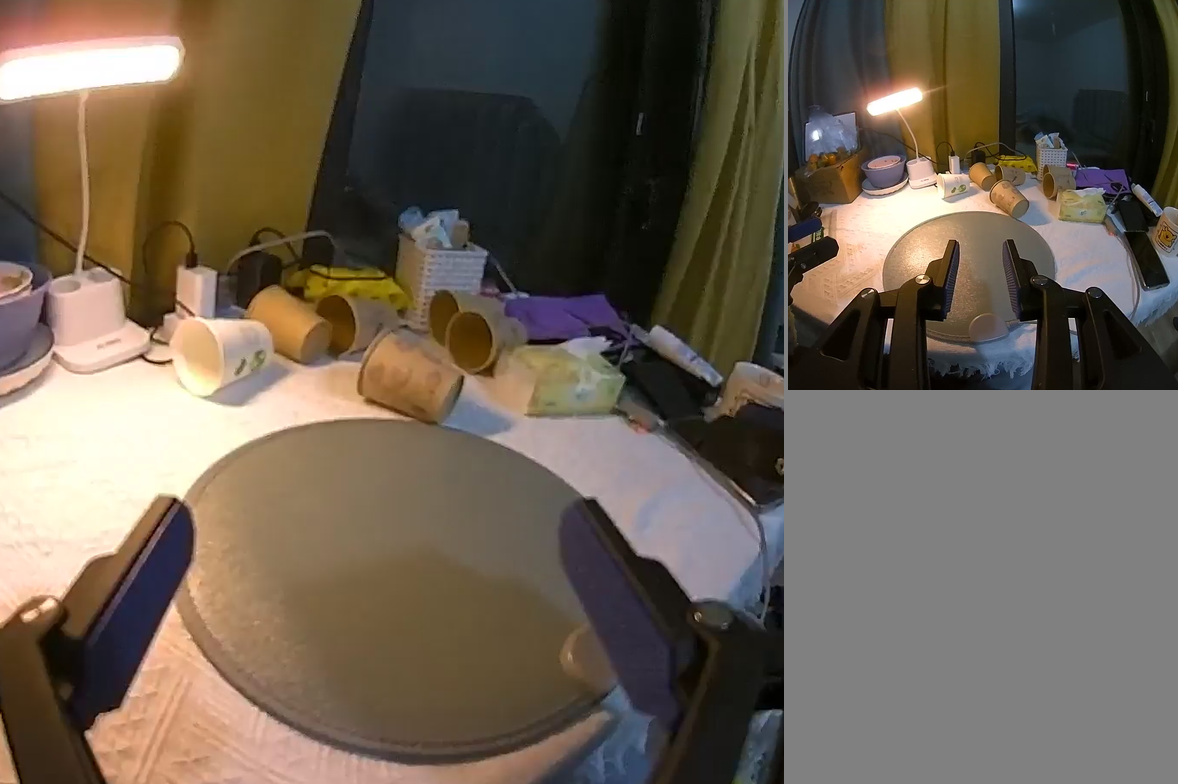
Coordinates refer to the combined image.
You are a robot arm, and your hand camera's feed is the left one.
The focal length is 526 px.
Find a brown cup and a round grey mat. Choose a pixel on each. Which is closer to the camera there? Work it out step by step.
Brown cup: at (409, 377), depth ≈ 48.0 cm
Round grey mat: at (399, 582), depth ≈ 30.2 cm
Compare the depths: 30.2 < 48.0
Closer to the camera: round grey mat
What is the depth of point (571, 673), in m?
0.241
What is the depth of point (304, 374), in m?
0.558
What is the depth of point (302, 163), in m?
0.612
